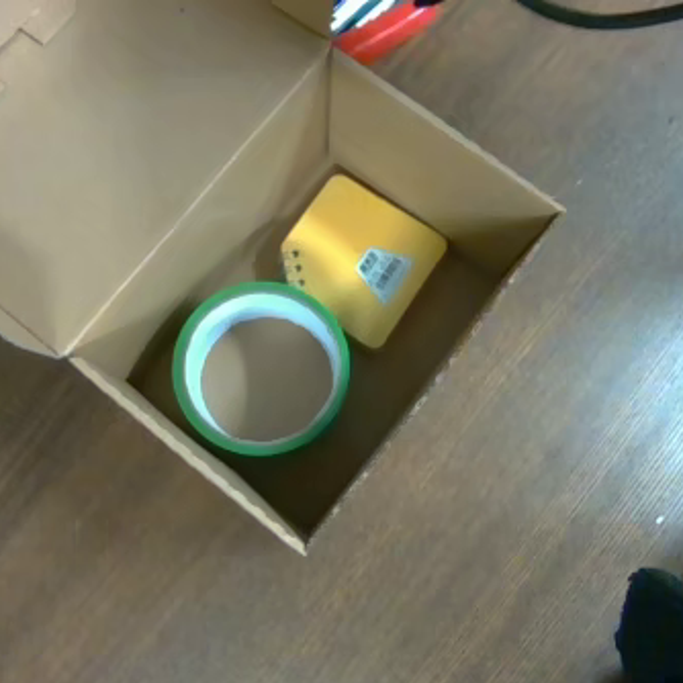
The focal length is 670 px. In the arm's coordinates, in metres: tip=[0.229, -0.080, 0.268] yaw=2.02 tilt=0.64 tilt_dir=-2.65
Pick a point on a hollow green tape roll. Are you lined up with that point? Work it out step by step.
Hollow green tape roll: at (256, 299)
Where the gripper would land if lowered straight down: (317, 522)
Error right in the picture ≈ -0.031 m
Error up in the picture ≈ 0.113 m
Picture right, in the arm's axes = (cos(yaw), sin(yaw)) = (cos(2.02), sin(2.02)) = (-0.434, 0.901)
Picture up, in the arm's axes = (-sin(yaw), cos(yaw)) = (-0.901, -0.434)
Move = error right × picture right + error up × picture up = -0.031 × (-0.434, 0.901) + 0.113 × (-0.901, -0.434) = (-0.088, -0.077) m
New position = tip + move = (0.229, -0.080) + (-0.088, -0.077) = (0.141, -0.157) m
Length of the move = √((-0.088)² + (-0.077)²) = 0.117 m
Lined up (within 0.02 m)? 0.117 ≥ 0.02, so no
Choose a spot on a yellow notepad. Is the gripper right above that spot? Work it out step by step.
Yellow notepad: at (360, 252)
Where the gripper would land if lowered straight down: (317, 522)
Error right in the picture ≈ 0.024 m
Error up in the picture ≈ 0.152 m
Picture right, in the arm's axes = (cos(yaw), sin(yaw)) = (cos(2.02), sin(2.02)) = (-0.434, 0.901)
Picture up, in the arm's axes = (-sin(yaw), cos(yaw)) = (-0.901, -0.434)
Move = error right × picture right + error up × picture up = 0.024 × (-0.434, 0.901) + 0.152 × (-0.901, -0.434) = (-0.147, -0.044) m
New position = tip + move = (0.229, -0.080) + (-0.147, -0.044) = (0.082, -0.124) m
Length of the move = √((-0.147)² + (-0.044)²) = 0.153 m
Lined up (within 0.02 m)? 0.153 ≥ 0.02, so no
